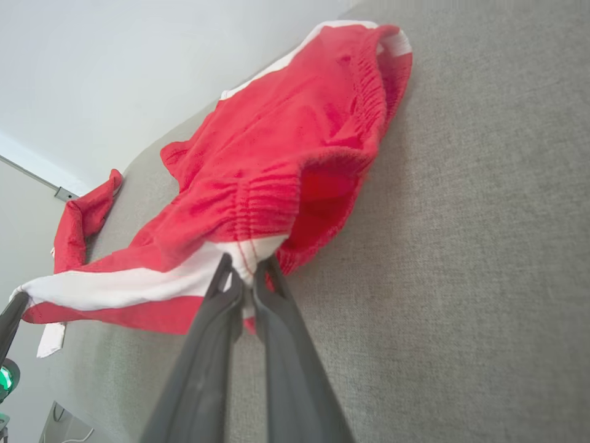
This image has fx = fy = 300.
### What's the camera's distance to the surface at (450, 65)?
147 millimeters

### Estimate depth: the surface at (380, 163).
154 millimeters

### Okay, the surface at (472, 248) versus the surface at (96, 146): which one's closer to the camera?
the surface at (472, 248)

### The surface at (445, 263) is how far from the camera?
124 millimeters

